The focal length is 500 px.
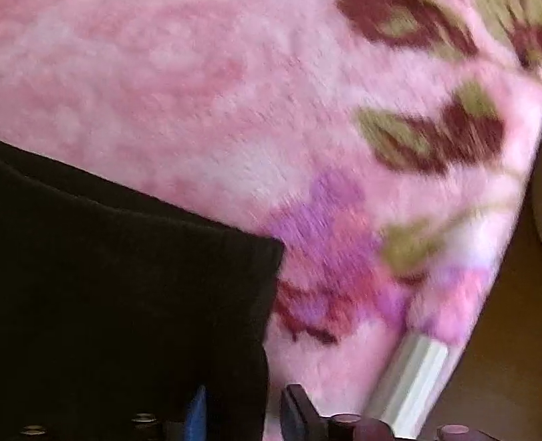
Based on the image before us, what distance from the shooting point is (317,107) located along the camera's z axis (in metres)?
0.19

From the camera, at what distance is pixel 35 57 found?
9.05 inches

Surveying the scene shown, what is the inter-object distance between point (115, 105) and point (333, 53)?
0.313 ft

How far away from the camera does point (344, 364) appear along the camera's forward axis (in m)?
0.16

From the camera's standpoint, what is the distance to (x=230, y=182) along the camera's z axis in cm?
18.5

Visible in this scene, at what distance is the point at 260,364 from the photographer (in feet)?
0.50

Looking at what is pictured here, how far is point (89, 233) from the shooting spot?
0.16 m

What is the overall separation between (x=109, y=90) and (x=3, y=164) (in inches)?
2.52

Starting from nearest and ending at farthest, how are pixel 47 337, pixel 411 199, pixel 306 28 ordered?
pixel 47 337 < pixel 411 199 < pixel 306 28

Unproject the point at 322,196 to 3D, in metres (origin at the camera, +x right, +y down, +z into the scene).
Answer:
(0.018, -0.009, 0.179)

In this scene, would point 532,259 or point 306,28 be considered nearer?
point 306,28

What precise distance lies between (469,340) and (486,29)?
1.801ft

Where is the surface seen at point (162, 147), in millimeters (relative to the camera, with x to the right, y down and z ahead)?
(-43, -30, 196)

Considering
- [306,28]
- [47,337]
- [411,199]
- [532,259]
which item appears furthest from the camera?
[532,259]

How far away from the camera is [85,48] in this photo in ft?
0.74

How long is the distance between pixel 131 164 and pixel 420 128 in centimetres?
11.4

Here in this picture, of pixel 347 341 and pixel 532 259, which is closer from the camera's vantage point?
pixel 347 341

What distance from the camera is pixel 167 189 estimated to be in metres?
0.19

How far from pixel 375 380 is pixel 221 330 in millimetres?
57

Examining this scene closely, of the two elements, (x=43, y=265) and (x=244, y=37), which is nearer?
(x=43, y=265)

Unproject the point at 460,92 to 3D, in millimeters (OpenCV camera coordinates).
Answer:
(76, -53, 186)

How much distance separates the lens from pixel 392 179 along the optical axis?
17.8cm

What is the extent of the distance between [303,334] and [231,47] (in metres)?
0.12
